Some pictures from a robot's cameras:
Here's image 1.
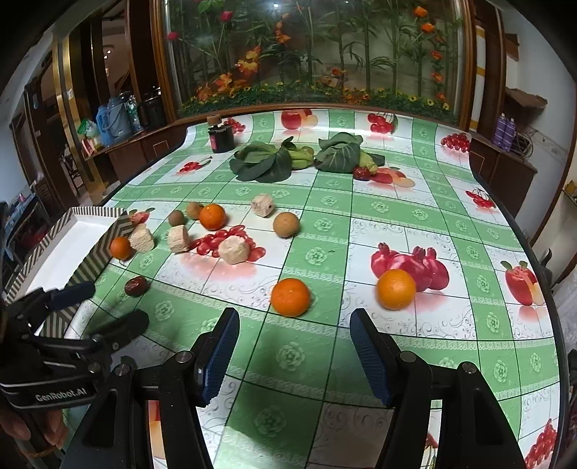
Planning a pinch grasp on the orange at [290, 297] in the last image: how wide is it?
3.2 centimeters
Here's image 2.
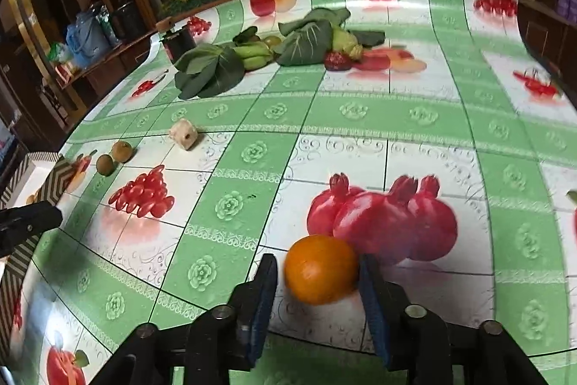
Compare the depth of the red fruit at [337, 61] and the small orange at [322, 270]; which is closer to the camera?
the small orange
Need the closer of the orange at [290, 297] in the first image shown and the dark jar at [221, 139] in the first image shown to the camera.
the orange
